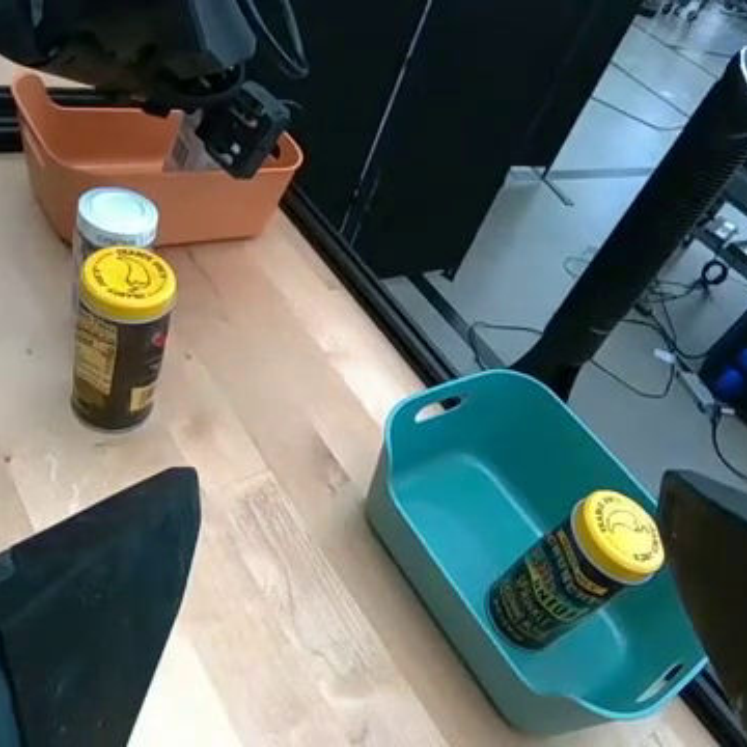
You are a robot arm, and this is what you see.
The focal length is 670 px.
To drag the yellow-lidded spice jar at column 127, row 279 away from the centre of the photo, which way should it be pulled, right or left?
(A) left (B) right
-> (A)
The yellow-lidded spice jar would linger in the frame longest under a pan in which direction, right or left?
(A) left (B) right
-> (A)
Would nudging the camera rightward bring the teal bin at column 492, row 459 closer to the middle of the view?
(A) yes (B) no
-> (A)
